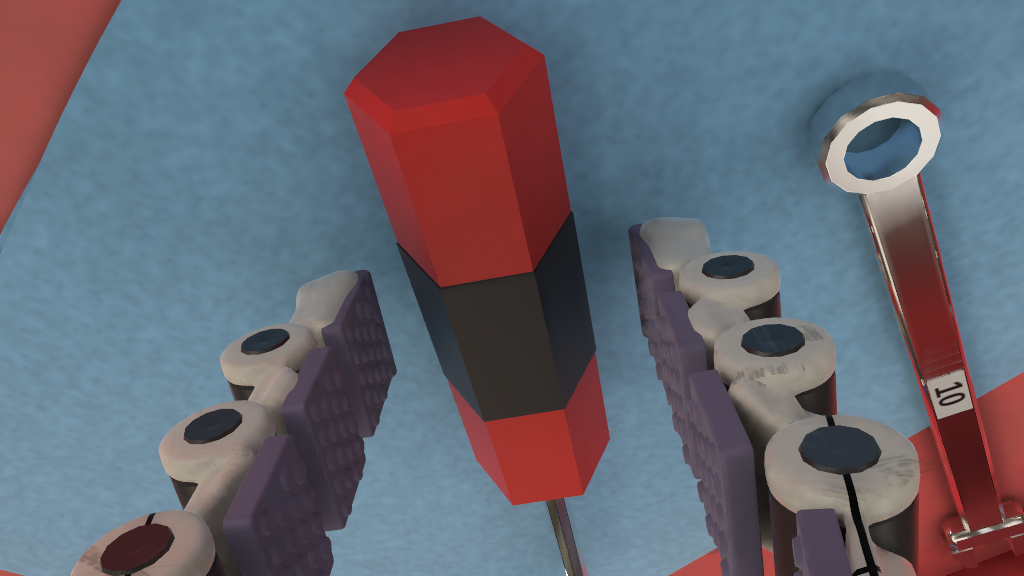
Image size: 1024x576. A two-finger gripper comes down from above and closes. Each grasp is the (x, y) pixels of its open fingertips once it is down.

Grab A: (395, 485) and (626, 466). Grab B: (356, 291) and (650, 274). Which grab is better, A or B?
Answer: B

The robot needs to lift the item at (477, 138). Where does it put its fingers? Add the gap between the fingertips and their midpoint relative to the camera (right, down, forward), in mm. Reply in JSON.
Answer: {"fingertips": [[361, 295], [642, 246]], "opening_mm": 54, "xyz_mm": [-2, -3, 165]}

